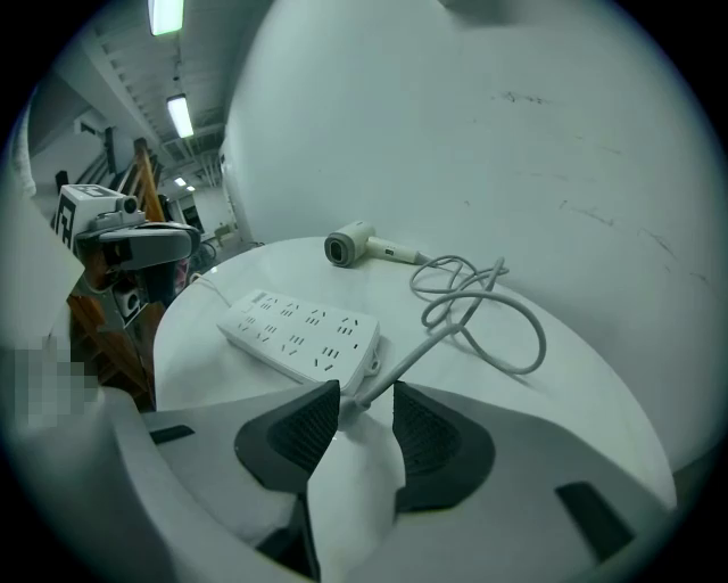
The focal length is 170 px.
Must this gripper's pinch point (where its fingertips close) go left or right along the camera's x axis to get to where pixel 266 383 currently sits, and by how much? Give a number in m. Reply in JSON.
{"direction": "left", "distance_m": 0.099}

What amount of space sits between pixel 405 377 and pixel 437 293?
15.5 cm

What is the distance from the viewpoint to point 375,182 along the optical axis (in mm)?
383

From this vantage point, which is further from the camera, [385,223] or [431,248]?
[385,223]

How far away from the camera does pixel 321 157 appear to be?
47.7 cm

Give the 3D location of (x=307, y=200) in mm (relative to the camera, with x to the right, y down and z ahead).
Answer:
(-242, -386, 655)

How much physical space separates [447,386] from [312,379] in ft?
0.433

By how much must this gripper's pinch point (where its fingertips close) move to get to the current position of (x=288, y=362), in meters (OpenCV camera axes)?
(-0.067, 0.015, 0.044)

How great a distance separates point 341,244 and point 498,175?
0.301m

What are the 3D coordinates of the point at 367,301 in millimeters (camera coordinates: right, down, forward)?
(5, 14, 266)

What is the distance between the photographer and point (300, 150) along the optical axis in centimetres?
53.7

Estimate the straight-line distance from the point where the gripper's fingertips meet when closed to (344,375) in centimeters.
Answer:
4.0

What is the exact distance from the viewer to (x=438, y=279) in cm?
30.0

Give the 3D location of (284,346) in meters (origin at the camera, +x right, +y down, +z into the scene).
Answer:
(-0.083, 0.057, 0.165)

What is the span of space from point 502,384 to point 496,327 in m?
0.087

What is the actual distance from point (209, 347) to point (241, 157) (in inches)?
74.98

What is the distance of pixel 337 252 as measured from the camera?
0.346 meters

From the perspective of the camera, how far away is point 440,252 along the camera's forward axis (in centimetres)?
34.6

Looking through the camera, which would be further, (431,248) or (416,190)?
(431,248)

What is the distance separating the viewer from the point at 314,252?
449mm

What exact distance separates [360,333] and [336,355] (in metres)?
0.035

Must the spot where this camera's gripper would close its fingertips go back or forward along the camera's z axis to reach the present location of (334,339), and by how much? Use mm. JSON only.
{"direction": "forward", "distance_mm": 62}

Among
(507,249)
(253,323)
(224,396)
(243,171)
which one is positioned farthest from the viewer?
(243,171)

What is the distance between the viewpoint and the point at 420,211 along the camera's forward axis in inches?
13.28

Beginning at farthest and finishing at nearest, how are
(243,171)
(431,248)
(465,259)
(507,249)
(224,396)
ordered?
(243,171), (431,248), (465,259), (507,249), (224,396)

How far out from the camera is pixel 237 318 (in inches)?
8.04

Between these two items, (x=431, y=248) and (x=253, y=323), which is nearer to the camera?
(x=253, y=323)
